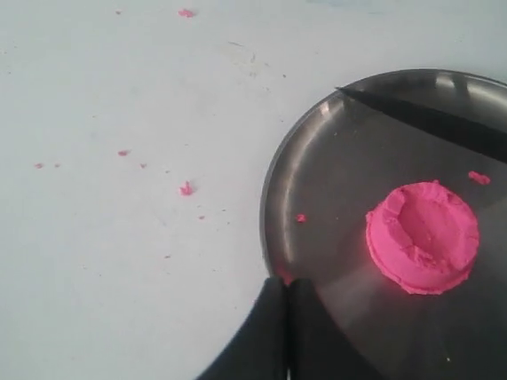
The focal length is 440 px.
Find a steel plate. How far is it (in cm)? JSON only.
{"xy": [478, 351], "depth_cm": 27.1}
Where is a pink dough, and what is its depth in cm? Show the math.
Position in the image: (423, 234)
Endpoints: (387, 197), (462, 280)
Size in pixels = √((462 - 387)² + (280 - 197)²) = 112 px
Actual size ≈ 7.3 cm
Distance = focal length × actual size / size in pixels = 440 × 7.3 / 112 = 28.7 cm
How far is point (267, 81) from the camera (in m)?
0.38
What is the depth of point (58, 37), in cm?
40.8
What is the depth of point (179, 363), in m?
0.27
